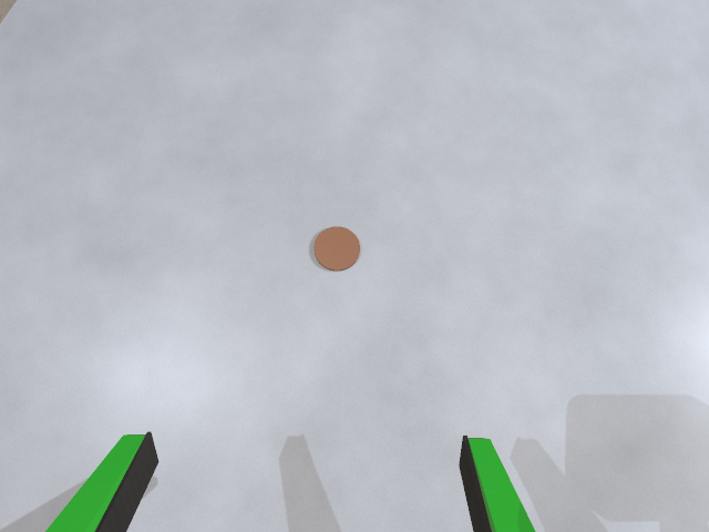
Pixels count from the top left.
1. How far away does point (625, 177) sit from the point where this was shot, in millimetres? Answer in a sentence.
Point (625, 177) appears at a camera distance of 251 millimeters.
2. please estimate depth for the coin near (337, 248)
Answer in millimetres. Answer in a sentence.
The range from the camera to the coin near (337, 248) is 234 millimeters.
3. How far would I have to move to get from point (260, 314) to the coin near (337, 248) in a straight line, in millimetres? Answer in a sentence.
Measured point to point, point (260, 314) and the coin near (337, 248) are 48 millimeters apart.
